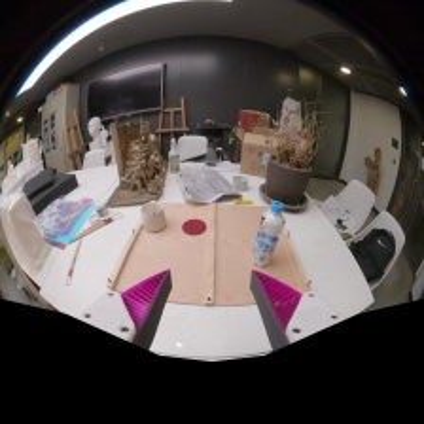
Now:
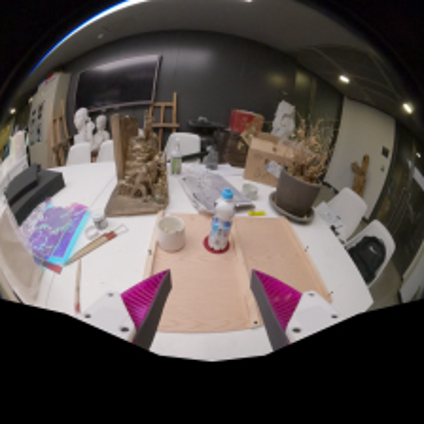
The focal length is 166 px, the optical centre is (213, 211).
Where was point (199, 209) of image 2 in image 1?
[186, 198]
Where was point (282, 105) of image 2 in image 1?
[287, 101]
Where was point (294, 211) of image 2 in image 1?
[283, 199]
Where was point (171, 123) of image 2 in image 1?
[181, 128]
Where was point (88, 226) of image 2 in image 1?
[92, 214]
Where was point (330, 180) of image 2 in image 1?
[345, 177]
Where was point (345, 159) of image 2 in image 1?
[358, 154]
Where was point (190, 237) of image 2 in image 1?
[171, 221]
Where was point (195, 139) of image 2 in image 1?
[203, 140]
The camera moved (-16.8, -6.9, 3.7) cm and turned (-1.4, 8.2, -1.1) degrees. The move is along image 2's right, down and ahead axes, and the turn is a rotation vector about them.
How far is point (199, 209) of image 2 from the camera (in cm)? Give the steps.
Same point in image 1: (186, 198)
Lens distortion: small
Without the rotation = (186, 198) rotated by (1.4, -8.2, 1.1) degrees = (161, 193)
Parallax in x = 161 - 199 = -38 px
Pixels from centre = 161 - 213 = -52 px
Depth = (focal length * move right - pixels from centre * move ahead) / parallax = (166 * (-16.8) - (-52) * 3.7) / (-38) = (-2788.8 - (-192.4)) / (-38) = -2596.4 / (-38) = 68.3 cm
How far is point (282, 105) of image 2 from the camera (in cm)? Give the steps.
Same point in image 1: (287, 101)
Lens distortion: too large to triangulate
Depth ≈ 186.2 cm
